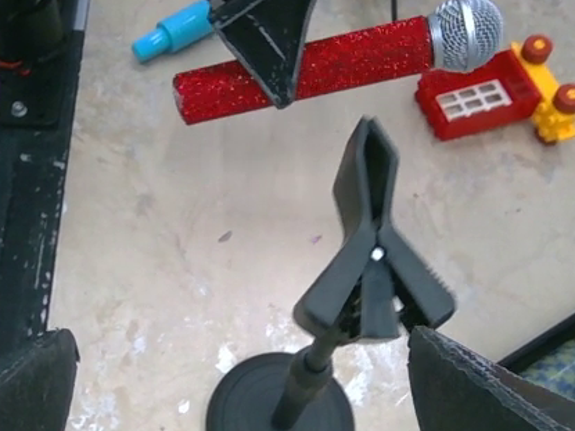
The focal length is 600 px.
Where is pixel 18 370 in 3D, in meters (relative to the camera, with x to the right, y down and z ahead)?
(-0.049, 0.028, 0.105)

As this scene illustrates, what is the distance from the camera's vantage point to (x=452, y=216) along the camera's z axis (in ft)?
1.842

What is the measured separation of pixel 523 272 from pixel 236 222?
256 mm

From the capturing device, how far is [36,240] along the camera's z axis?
48.7 cm

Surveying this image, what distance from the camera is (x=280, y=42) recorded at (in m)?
0.408

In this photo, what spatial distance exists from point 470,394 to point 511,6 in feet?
2.347

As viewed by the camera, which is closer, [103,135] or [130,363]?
[130,363]

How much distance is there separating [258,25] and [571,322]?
0.330 meters

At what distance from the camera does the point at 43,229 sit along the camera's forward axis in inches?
19.41

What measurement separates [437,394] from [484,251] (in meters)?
0.440

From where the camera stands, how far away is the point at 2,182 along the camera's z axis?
0.508m

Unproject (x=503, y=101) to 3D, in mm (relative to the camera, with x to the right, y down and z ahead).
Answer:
(216, -113, 633)

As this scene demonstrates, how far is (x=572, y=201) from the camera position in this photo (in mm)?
591

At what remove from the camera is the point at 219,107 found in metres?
0.450

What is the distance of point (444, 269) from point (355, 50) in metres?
0.207

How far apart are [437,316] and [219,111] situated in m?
0.292

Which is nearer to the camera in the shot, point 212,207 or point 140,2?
point 212,207

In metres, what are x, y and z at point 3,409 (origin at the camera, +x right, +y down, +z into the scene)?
(-0.048, 0.033, 0.096)

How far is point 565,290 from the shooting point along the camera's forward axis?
537mm

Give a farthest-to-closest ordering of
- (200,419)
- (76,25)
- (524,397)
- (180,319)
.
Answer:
(76,25) → (180,319) → (200,419) → (524,397)

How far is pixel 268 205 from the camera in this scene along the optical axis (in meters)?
0.540

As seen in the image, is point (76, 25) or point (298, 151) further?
point (76, 25)

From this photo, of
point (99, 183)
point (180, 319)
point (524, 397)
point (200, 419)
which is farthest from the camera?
point (99, 183)
